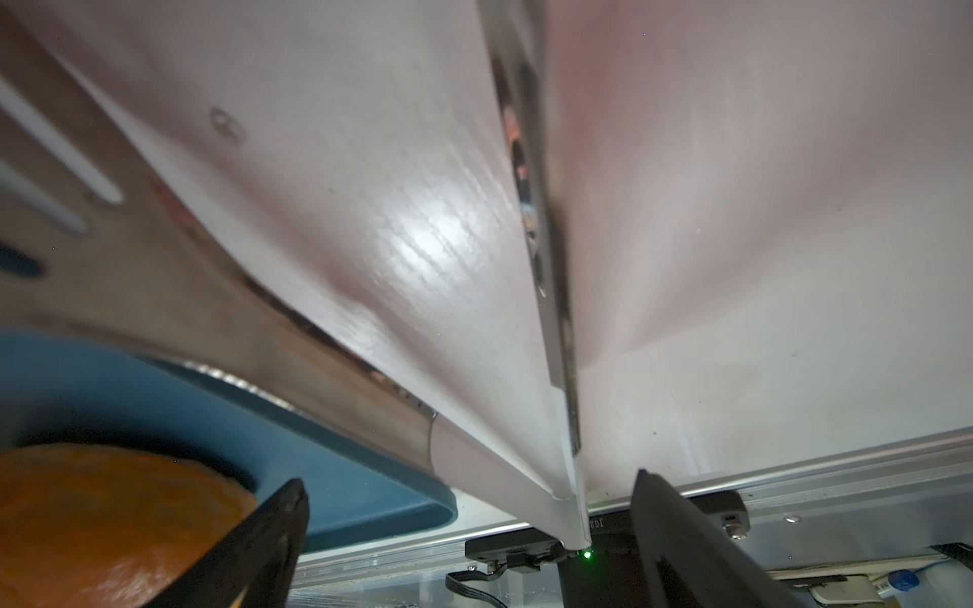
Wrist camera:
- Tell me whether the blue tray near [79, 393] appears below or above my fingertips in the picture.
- above
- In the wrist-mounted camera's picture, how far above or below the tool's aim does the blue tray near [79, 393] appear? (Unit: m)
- up: 0.01 m
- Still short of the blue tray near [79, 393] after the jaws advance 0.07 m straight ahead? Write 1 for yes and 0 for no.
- 0
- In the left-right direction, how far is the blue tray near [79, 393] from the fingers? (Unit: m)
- left: 0.14 m
